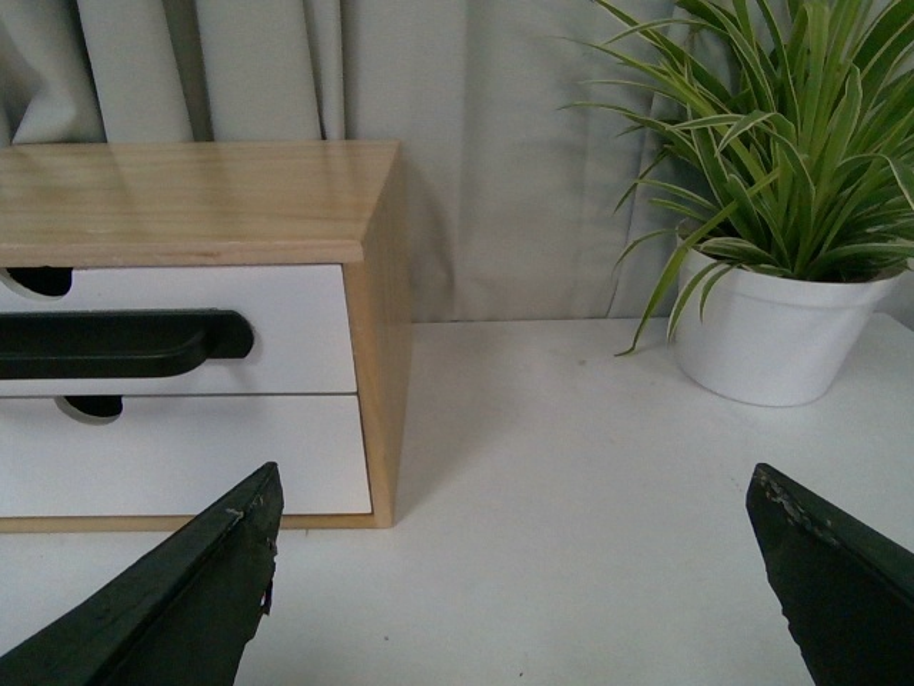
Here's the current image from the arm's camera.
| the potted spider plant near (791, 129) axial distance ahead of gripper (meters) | 0.33 |
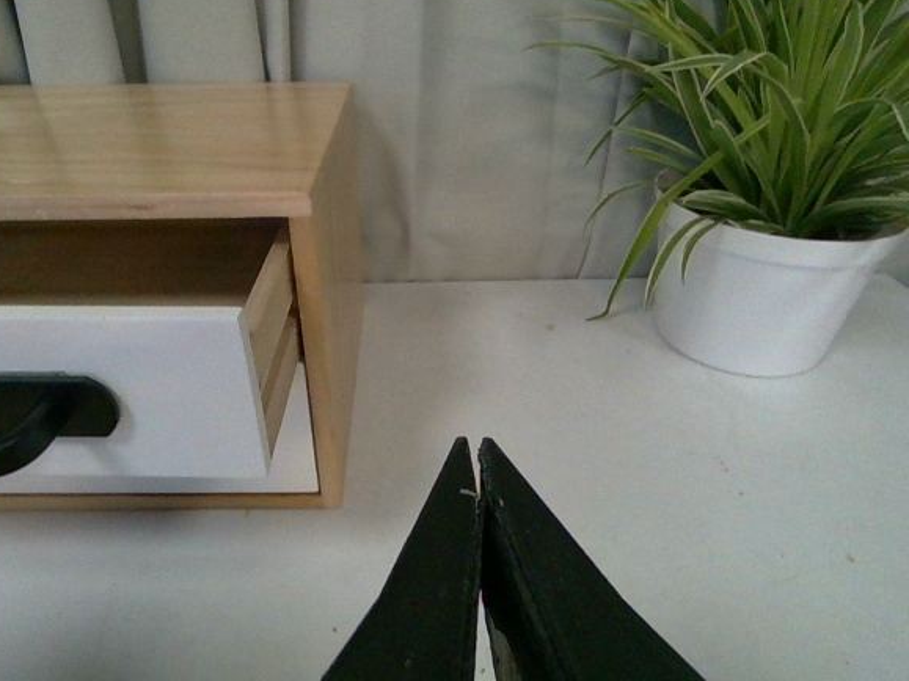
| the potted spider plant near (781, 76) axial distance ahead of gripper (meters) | 0.33 |
